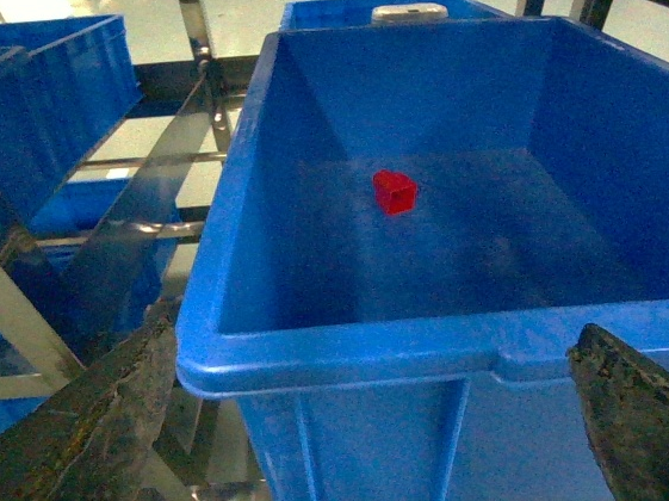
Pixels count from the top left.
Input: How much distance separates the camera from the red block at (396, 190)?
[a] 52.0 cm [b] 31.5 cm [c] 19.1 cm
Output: a
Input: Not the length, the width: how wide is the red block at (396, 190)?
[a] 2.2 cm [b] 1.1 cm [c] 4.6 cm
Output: c
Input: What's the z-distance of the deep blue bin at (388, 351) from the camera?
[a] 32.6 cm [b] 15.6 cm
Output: b
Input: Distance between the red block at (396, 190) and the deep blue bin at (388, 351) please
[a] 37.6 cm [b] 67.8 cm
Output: a
